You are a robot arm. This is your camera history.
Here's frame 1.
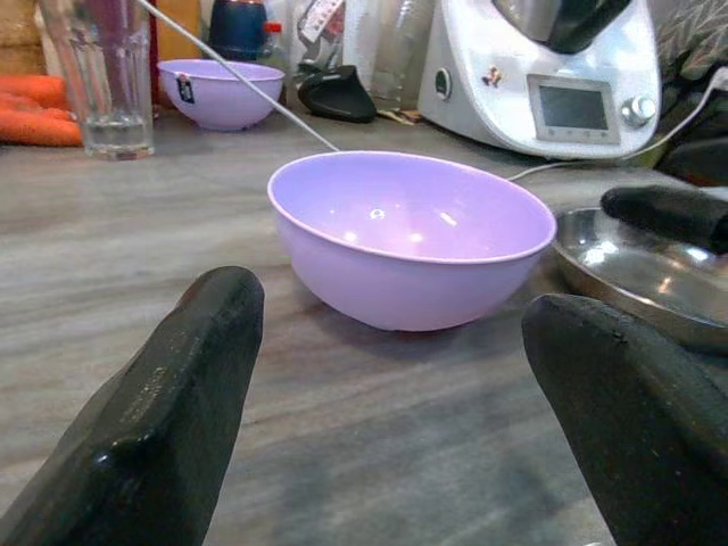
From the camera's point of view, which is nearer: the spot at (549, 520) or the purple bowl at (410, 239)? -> the spot at (549, 520)
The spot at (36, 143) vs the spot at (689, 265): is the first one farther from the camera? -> yes
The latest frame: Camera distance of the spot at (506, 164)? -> 543 millimetres
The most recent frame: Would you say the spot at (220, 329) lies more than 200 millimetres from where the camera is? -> no
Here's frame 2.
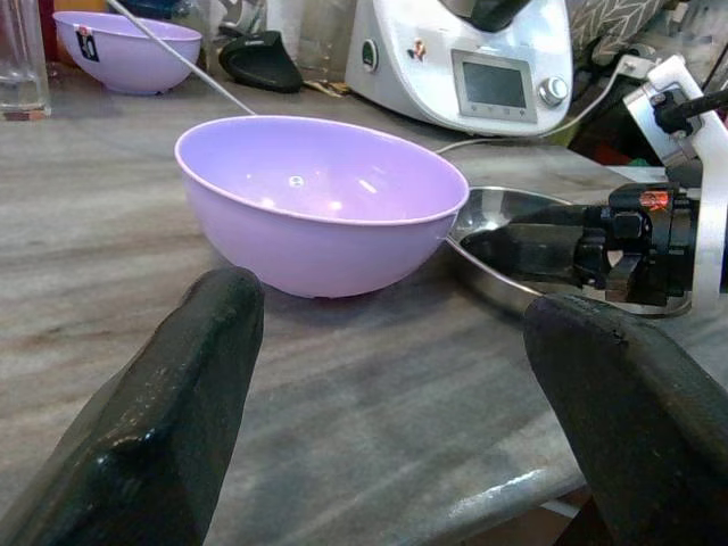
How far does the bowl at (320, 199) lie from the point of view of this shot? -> 290 millimetres
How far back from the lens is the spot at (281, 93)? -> 614 millimetres
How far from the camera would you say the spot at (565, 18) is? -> 643 millimetres
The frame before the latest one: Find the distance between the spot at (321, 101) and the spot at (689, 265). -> 476 millimetres
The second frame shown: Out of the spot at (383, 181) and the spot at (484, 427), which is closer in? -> the spot at (484, 427)
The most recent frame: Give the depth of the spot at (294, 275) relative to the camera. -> 196 millimetres
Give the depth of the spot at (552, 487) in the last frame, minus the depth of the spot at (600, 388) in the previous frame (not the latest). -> 91 millimetres
